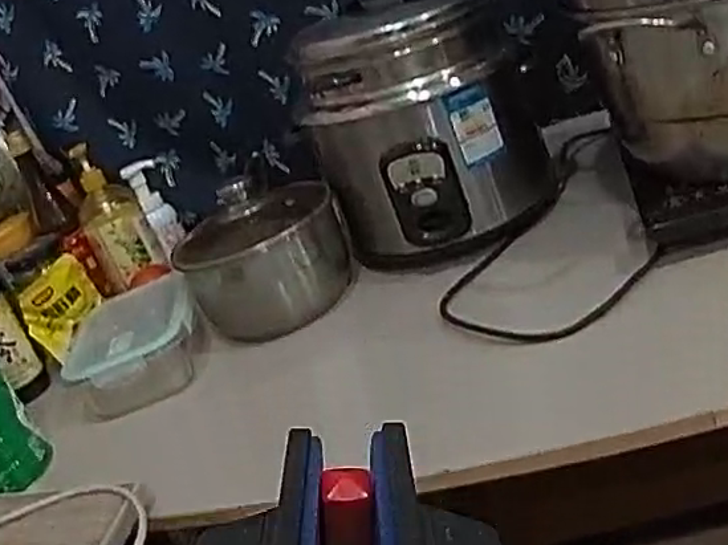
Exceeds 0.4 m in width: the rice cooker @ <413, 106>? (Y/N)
N

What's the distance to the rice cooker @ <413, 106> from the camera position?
The rice cooker @ <413, 106> sits about 0.782 m away.

